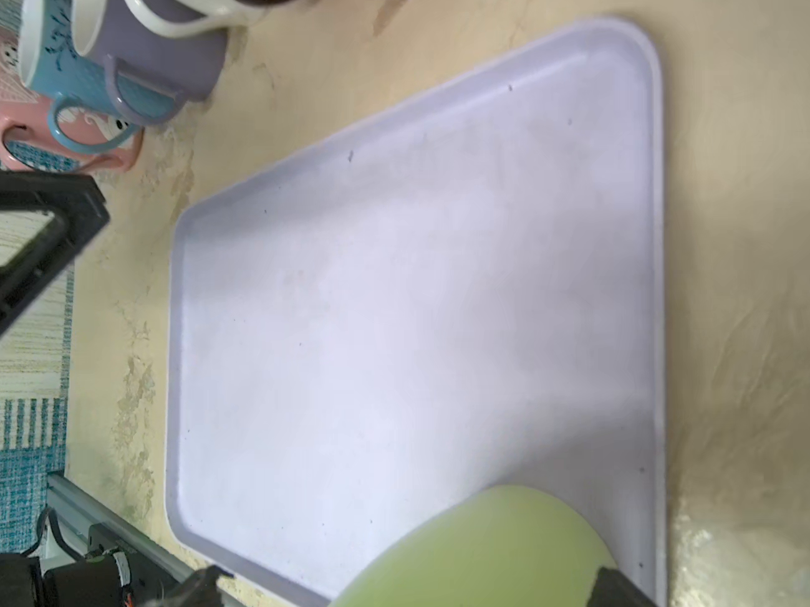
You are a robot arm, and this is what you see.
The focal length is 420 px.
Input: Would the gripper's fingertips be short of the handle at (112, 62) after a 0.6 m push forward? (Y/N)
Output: N
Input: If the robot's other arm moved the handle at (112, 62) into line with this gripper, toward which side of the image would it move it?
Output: right
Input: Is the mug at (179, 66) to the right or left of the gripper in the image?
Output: left
